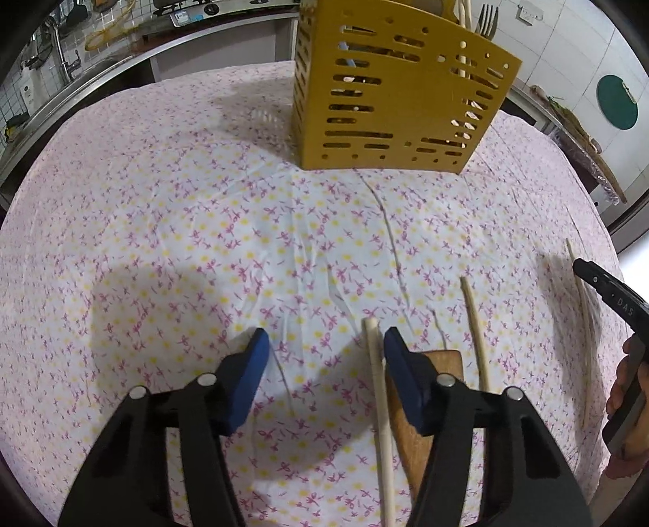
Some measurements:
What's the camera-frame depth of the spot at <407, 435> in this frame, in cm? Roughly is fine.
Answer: The camera is 10 cm from the spot at <407, 435>.
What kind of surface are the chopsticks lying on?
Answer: They are lying on a table covered with a white cloth that has a small pink and yellow floral print.
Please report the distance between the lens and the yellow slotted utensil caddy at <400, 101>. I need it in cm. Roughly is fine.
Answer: Maybe 13 cm.
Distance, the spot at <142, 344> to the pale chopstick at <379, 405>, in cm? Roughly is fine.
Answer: 13 cm or so.
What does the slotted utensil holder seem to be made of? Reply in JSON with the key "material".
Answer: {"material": "plastic"}
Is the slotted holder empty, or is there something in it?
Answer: It has utensils in it, including a fork.
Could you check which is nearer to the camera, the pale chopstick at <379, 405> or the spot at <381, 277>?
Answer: The closer one is the pale chopstick at <379, 405>.
